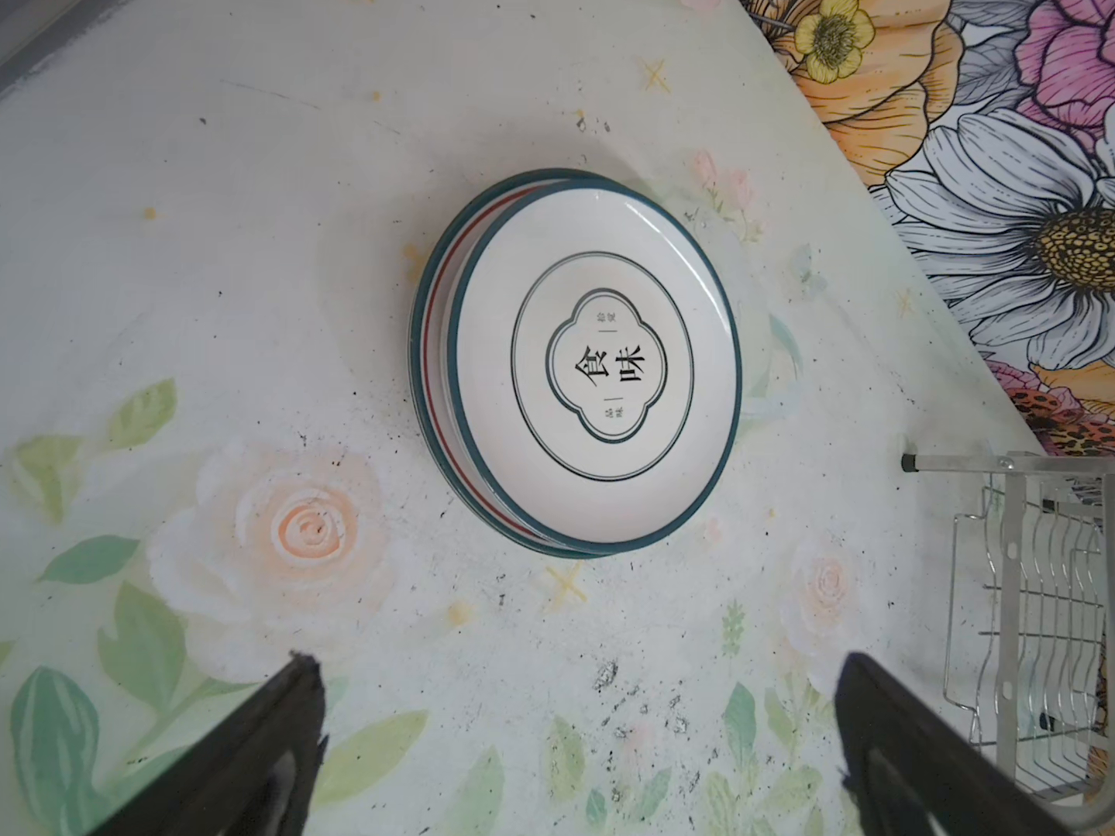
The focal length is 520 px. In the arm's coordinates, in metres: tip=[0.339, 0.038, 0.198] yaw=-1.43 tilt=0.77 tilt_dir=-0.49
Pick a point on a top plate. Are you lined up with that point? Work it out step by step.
Top plate: pixel (594, 361)
Where the gripper would land if lowered straight down: (386, 549)
Offset right in the image ≈ 0.096 m
Offset up in the image ≈ 0.089 m
Image right, in the arm's axes = (cos(yaw), sin(yaw)) = (cos(-1.43), sin(-1.43)) = (0.140, -0.990)
Image up, in the arm's axes = (-sin(yaw), cos(yaw)) = (0.990, 0.140)
Move = offset right × image right + offset up × image up = 0.096 × (0.140, -0.990) + 0.089 × (0.990, 0.140) = (0.102, -0.083) m
New position = tip + move = (0.339, 0.038) + (0.102, -0.083) = (0.441, -0.045) m
Distance to move = √(0.102² + (-0.083)²) = 0.132 m
Lined up (within 0.02 m)? 0.132 ≥ 0.02, so no
